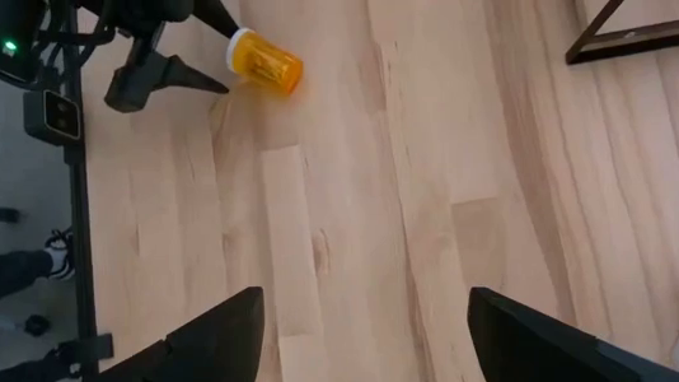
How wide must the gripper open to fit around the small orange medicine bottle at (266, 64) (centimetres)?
I'd put it at 3.8 centimetres.
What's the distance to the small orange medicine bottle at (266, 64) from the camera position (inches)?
15.9 inches, roughly.
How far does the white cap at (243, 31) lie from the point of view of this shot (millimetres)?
Close to 402 millimetres.
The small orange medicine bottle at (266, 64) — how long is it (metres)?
Around 0.074 metres, longest side.
